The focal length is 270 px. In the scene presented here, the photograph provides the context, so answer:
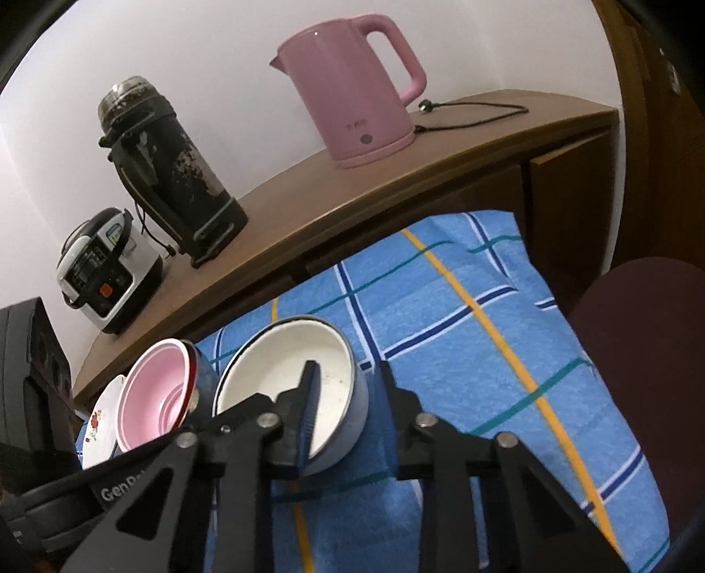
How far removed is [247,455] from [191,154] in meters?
0.41

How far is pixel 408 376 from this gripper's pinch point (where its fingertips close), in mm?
60

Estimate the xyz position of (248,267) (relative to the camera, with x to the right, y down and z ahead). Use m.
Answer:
(-0.111, -0.040, 0.300)

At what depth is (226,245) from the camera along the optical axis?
0.38 meters

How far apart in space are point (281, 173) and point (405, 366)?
57.4 centimetres

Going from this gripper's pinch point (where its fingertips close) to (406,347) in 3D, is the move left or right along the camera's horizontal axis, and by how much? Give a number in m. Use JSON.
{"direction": "right", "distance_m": 0.043}

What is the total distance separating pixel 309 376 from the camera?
0.364 ft

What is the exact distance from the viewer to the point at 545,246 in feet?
1.20

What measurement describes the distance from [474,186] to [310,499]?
1.204 ft

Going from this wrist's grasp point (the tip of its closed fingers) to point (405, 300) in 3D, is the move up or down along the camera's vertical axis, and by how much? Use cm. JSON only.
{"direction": "up", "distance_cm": 3.7}

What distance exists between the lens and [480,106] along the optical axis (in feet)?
1.28

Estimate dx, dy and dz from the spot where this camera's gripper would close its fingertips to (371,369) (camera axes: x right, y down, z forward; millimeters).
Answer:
(18, 12, 59)

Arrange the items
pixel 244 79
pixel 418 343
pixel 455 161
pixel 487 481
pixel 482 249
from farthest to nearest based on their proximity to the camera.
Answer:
pixel 244 79 > pixel 455 161 > pixel 482 249 > pixel 418 343 > pixel 487 481

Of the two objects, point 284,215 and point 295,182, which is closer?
point 284,215

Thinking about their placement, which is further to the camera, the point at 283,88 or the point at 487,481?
the point at 283,88

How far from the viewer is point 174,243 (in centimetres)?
61.9

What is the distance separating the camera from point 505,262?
22.7cm

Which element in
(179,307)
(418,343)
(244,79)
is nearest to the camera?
(418,343)

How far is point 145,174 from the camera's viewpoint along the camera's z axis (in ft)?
0.86

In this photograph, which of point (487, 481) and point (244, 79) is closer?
point (487, 481)

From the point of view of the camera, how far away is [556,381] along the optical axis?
0.12 meters

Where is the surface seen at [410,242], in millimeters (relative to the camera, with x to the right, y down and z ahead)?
(67, -59, 260)

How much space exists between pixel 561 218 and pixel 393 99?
1.110 ft

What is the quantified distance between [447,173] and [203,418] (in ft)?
1.12

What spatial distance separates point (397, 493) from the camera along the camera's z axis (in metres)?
0.12

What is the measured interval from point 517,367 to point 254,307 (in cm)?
29.7

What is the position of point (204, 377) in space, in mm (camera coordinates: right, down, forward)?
(-106, 58, 181)
